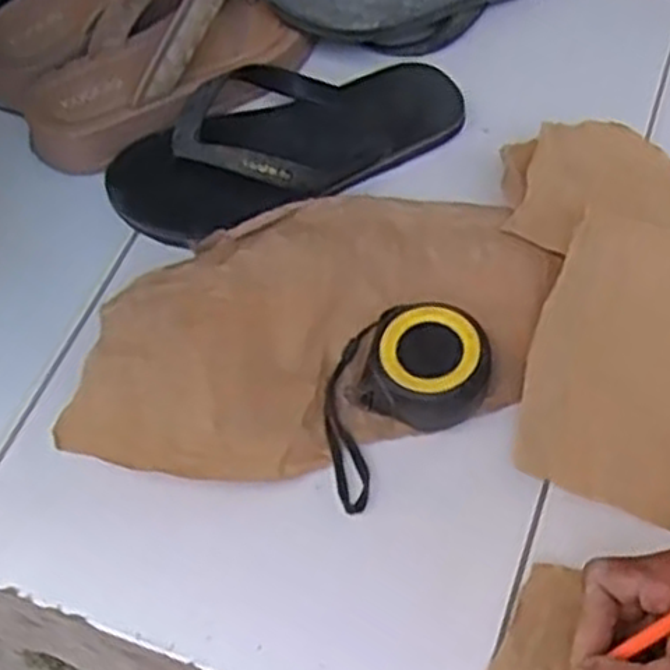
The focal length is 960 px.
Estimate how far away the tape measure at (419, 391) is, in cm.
55.9
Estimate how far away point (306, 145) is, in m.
0.619
